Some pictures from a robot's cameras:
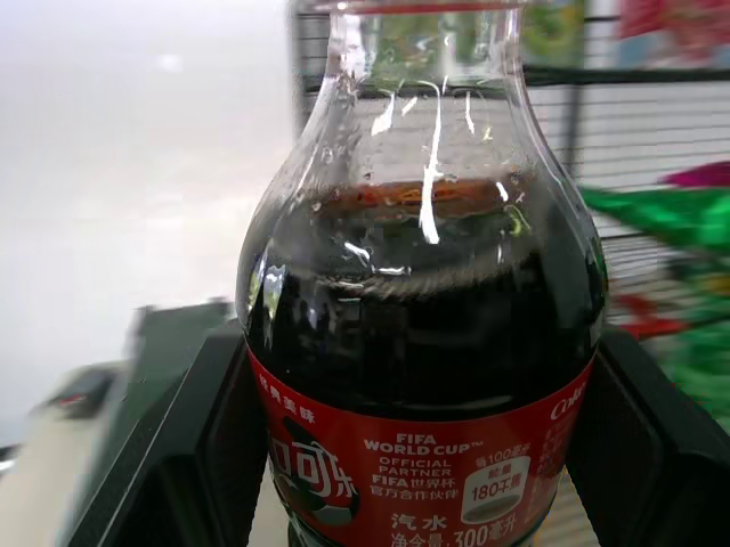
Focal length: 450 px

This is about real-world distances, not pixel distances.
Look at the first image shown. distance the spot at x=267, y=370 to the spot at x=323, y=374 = 1 centimeter
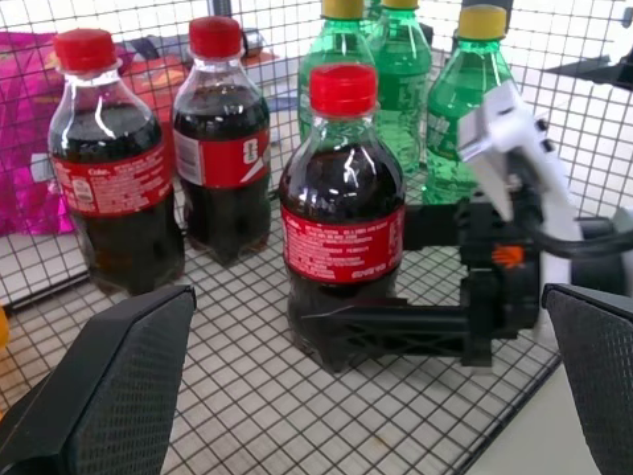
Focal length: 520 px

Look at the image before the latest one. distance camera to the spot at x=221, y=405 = 7 centimeters
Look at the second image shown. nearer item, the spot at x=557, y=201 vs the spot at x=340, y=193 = The spot at x=557, y=201
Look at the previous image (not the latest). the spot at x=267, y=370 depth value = 6 centimeters
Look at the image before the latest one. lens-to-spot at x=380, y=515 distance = 7 centimeters
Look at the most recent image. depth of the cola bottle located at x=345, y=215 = 24 centimeters
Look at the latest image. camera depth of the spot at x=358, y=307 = 25 centimeters
